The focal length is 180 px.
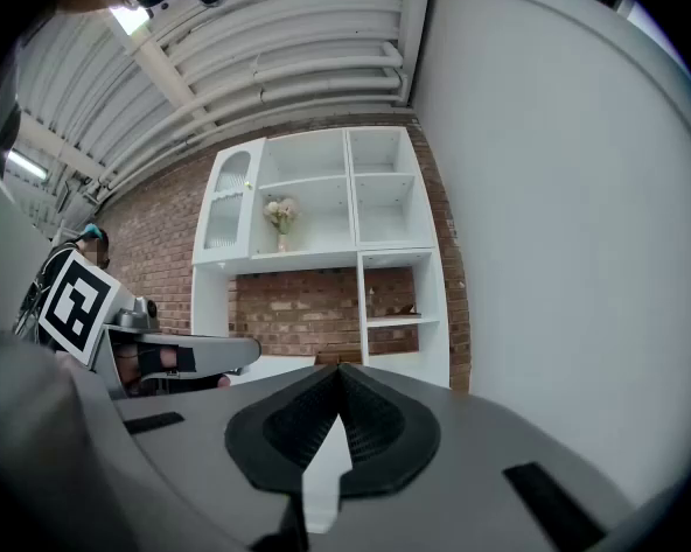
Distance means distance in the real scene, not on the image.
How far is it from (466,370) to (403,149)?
120.9 centimetres

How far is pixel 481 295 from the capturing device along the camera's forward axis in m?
0.753

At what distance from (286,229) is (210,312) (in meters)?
0.536

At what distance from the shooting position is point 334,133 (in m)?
0.729

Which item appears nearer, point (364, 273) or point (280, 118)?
point (364, 273)

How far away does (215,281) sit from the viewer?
0.738 m

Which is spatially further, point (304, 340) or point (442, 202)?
point (442, 202)

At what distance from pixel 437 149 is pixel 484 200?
58.7 cm

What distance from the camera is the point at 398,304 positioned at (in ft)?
2.887

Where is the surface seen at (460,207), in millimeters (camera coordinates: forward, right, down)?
(863, 648, -387)

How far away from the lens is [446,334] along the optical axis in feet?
1.805

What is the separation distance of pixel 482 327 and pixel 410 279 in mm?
447

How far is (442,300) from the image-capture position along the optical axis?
57.0cm

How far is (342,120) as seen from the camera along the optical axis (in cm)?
114.5

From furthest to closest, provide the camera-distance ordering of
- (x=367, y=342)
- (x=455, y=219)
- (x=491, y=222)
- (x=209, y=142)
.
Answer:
(x=209, y=142) > (x=455, y=219) > (x=491, y=222) > (x=367, y=342)

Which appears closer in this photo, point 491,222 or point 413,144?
point 491,222

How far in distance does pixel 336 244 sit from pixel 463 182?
0.771 metres

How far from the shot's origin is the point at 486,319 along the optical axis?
717mm

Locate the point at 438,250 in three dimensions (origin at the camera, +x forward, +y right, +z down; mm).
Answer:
(603, 340, -94)

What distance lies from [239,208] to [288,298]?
0.503m

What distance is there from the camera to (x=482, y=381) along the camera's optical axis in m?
0.687

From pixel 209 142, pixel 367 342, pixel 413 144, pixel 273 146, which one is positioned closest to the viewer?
pixel 367 342

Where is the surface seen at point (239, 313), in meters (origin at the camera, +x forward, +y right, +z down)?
(0.907, -0.606, 0.215)
